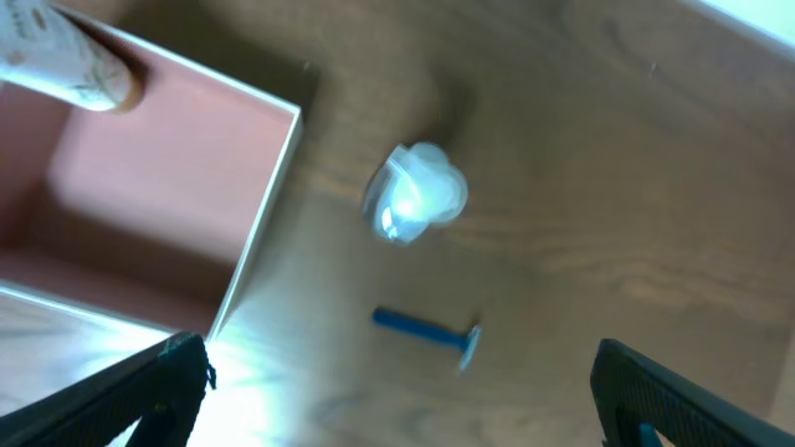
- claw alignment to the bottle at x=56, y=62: 20.3 cm left / 5.8 cm up
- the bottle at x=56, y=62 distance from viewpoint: 23.9 cm
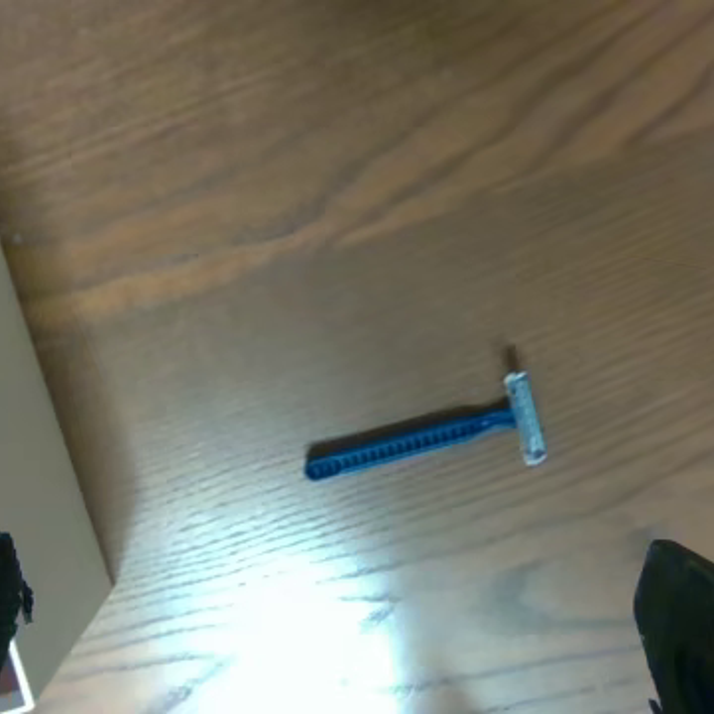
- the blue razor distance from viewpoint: 31.1 cm
